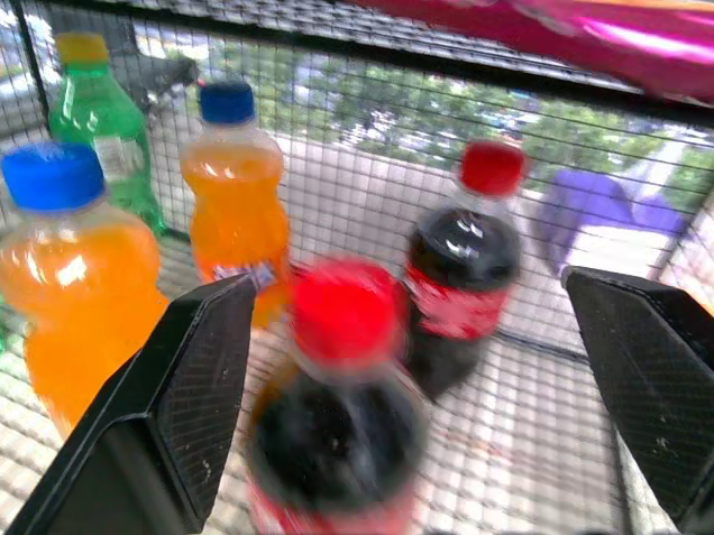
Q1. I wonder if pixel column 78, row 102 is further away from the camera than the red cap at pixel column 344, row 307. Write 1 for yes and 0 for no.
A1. 1

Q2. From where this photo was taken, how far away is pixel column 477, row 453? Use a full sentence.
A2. The estimated depth of pixel column 477, row 453 from the camera is 9.8 in.

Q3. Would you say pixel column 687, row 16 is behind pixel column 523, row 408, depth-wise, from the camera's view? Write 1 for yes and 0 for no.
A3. 0

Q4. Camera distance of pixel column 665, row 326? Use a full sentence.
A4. The camera is separated from pixel column 665, row 326 by 2.8 in.

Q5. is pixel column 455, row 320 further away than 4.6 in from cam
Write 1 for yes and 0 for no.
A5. 1

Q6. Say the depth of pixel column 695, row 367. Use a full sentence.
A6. The distance between the lens and pixel column 695, row 367 is 2.5 in.

